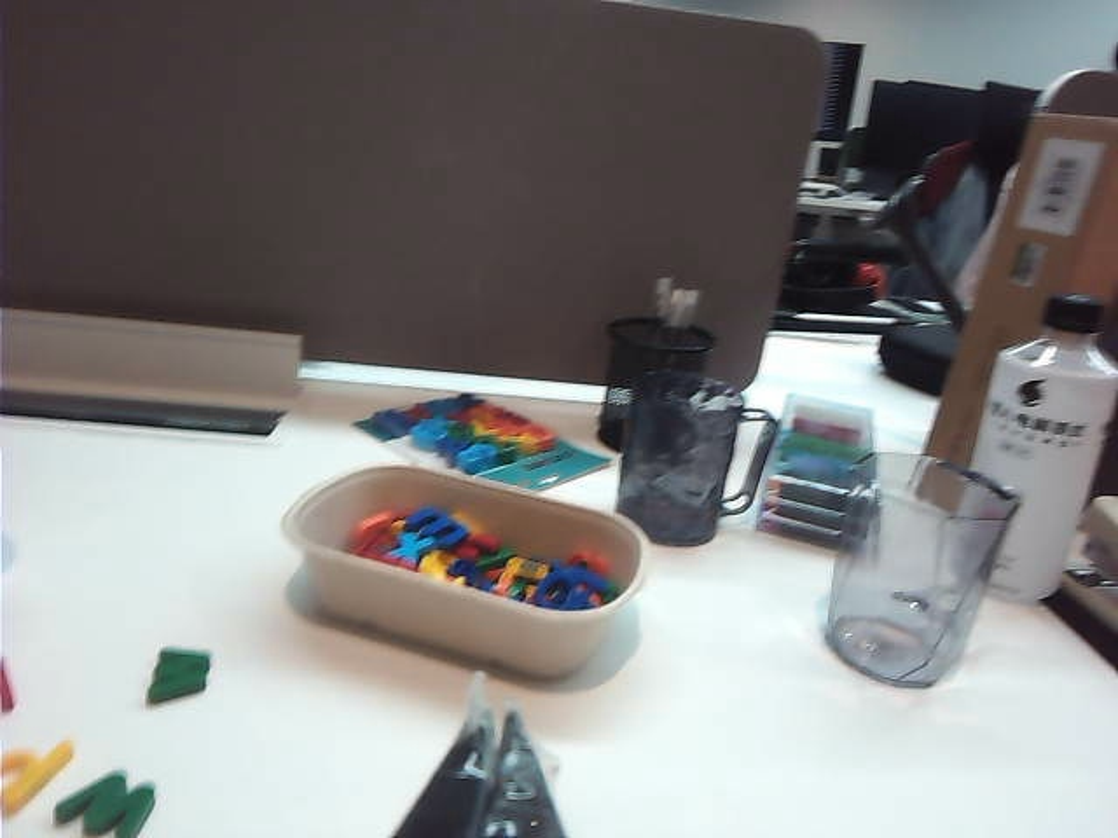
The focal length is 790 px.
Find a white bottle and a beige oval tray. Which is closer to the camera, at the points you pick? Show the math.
White bottle: pixel (1045, 454), depth: about 47.3 cm
Beige oval tray: pixel (348, 601), depth: about 39.9 cm
Compare the depths: 39.9 < 47.3
Closer to the camera: beige oval tray
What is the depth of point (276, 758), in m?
0.325
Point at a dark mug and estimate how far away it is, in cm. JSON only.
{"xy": [682, 461], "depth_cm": 50.5}
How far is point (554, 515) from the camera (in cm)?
45.8
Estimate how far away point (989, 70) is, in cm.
424.8
